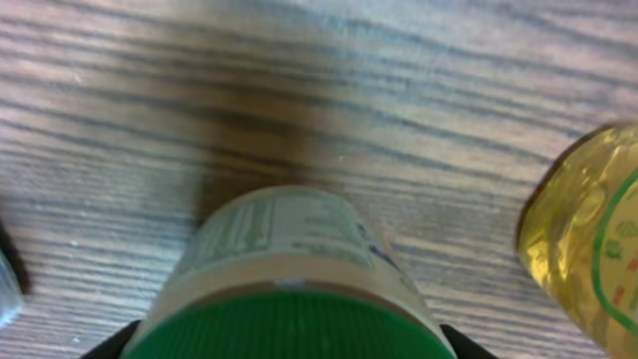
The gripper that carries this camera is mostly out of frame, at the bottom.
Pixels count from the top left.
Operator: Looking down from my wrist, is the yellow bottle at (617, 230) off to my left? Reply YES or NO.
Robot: NO
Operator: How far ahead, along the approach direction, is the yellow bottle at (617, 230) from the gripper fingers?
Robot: 0.007 m
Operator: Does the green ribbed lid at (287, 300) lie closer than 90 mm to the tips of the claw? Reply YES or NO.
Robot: YES
